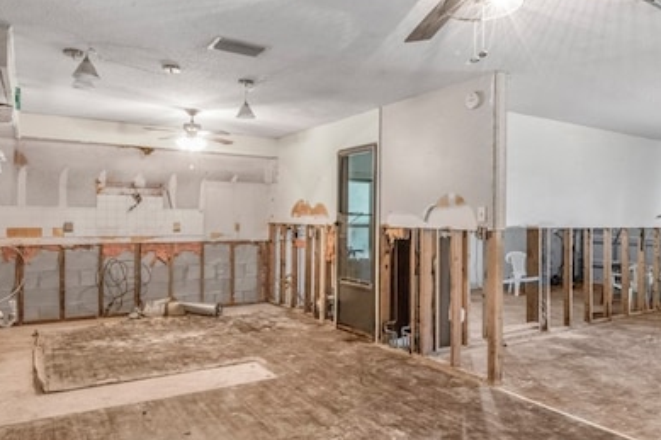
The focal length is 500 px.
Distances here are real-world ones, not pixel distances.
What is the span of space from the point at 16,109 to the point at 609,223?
296 inches

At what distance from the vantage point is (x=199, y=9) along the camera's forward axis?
3465 mm

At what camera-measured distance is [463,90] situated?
480 cm

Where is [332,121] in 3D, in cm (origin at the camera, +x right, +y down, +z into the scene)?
(6, -137, 713)

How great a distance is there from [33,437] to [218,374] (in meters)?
1.53

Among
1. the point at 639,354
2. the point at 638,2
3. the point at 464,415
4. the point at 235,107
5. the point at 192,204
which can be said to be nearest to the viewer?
the point at 638,2

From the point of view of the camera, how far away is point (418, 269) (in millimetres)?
5383

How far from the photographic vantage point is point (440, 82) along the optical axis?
4875 mm

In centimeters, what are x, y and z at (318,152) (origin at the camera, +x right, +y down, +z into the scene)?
(-14, -99, 753)

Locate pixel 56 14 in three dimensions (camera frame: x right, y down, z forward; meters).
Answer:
(-1.80, -1.37, 3.70)

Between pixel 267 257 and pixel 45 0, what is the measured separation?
228 inches

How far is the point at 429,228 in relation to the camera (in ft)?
17.1

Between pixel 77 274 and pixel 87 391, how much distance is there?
355 cm

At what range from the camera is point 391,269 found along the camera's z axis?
19.2ft

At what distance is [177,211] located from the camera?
829 cm

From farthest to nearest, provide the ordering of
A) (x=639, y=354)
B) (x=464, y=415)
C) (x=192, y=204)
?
(x=192, y=204)
(x=639, y=354)
(x=464, y=415)

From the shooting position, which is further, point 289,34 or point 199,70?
point 199,70

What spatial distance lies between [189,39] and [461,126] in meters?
2.49

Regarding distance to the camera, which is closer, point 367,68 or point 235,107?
point 367,68

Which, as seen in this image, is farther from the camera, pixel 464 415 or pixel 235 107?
pixel 235 107

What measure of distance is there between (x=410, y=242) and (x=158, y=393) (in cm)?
289

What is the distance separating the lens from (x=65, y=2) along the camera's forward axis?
3.49m

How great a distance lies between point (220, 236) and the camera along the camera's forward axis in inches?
339
